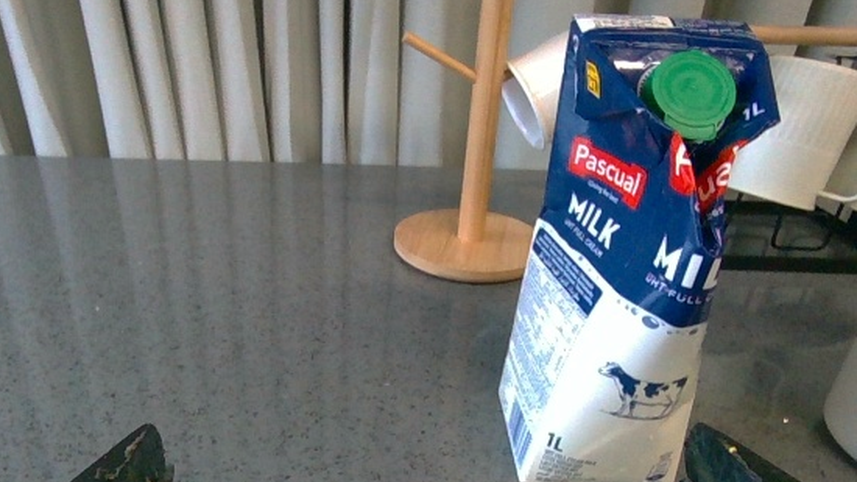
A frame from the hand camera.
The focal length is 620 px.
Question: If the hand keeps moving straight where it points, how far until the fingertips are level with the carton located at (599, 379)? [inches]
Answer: The carton located at (599, 379): 4.9 inches.

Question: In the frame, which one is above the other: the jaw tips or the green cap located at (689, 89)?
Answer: In the frame, the green cap located at (689, 89) is above the jaw tips.

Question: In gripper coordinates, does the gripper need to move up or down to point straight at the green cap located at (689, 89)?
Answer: In the gripper frame, pointing straight at the green cap located at (689, 89) requires the gripper to move up.

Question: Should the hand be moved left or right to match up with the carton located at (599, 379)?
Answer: The carton located at (599, 379)? right.

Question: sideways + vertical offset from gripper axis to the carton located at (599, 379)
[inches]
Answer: To center the carton located at (599, 379) on the tool axis, the gripper moves 3.5 inches to the right and 3.2 inches down.

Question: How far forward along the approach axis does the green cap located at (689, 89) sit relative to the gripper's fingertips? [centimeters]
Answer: 14.7 centimeters from the fingertips.

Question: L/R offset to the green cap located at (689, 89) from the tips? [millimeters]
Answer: 108 millimeters to the right to line up with the green cap located at (689, 89).

